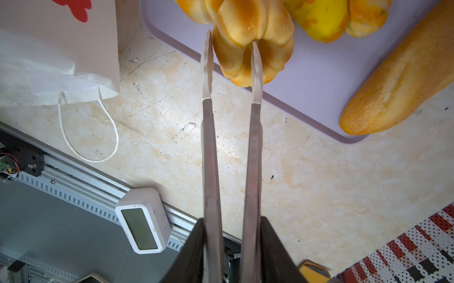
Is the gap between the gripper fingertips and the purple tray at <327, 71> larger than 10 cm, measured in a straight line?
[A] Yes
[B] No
A
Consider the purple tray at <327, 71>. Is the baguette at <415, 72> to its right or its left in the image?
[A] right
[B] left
A
